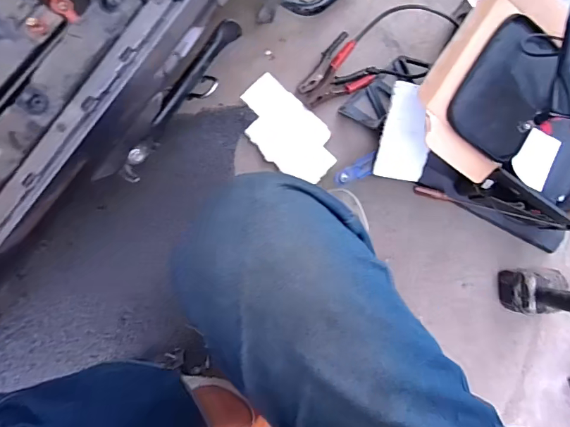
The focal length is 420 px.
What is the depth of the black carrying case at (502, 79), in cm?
64.1
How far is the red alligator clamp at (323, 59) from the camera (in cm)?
78.3
